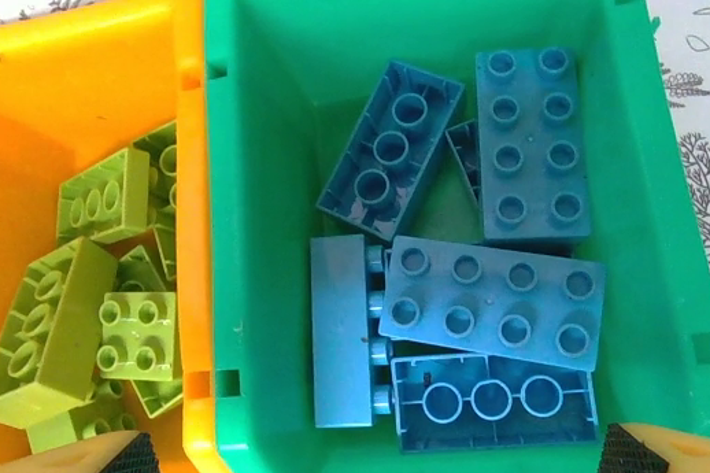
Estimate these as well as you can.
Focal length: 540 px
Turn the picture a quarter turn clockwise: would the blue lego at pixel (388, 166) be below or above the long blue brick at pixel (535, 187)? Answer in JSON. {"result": "above"}
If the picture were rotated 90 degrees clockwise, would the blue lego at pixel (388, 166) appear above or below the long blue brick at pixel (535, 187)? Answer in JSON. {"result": "above"}
